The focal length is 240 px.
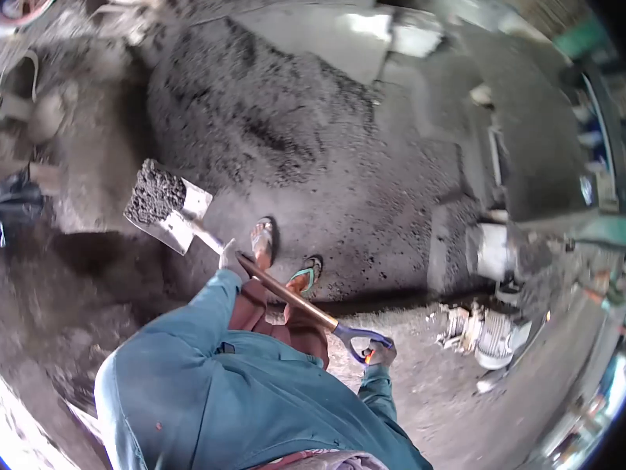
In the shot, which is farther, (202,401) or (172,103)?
(172,103)

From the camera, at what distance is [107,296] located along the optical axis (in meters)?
0.878

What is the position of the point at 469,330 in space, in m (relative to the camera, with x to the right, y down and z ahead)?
(0.804, 0.482, 0.962)

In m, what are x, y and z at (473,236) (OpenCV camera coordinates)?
(0.874, 0.010, 1.098)

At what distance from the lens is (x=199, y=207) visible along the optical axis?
2.275 feet

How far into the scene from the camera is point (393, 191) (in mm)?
1228

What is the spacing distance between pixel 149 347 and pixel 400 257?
124.2 centimetres

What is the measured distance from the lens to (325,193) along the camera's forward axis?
1207mm

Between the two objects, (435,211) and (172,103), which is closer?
(172,103)

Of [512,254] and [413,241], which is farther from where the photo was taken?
[413,241]

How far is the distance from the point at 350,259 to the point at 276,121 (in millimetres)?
799

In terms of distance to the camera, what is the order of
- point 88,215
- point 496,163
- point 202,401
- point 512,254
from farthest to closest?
point 496,163, point 512,254, point 88,215, point 202,401

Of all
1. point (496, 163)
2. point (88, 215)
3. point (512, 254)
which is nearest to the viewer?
point (88, 215)

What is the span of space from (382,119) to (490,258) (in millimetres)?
949

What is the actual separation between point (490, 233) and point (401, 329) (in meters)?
0.676

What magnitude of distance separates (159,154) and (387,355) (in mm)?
1248

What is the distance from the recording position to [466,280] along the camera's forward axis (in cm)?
116.3

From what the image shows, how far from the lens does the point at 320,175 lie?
1.209m

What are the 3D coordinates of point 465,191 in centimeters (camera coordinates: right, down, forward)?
(88.6, -24.6, 117.8)

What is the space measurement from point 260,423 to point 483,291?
1494mm

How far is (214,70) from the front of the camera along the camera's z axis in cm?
78.1

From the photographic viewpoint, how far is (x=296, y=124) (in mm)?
1109

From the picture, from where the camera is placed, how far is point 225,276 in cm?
56.1
